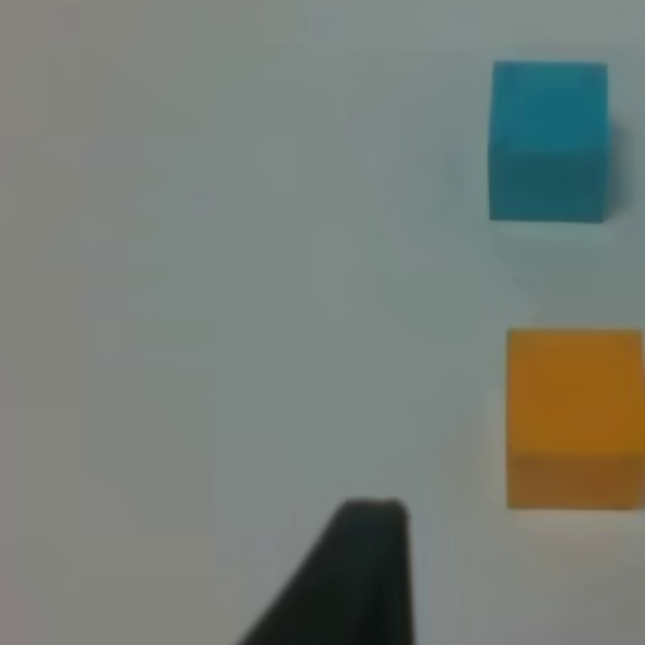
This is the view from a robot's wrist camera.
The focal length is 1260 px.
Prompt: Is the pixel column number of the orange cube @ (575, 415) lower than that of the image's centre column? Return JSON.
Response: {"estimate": "no"}

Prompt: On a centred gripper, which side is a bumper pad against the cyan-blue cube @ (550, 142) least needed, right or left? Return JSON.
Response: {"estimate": "left"}

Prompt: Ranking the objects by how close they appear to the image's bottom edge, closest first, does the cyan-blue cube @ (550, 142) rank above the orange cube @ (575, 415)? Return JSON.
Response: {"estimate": "no"}

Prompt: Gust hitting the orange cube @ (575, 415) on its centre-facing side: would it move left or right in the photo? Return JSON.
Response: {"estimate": "right"}

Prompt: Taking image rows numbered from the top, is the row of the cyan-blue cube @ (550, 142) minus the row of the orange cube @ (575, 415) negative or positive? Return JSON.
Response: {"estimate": "negative"}

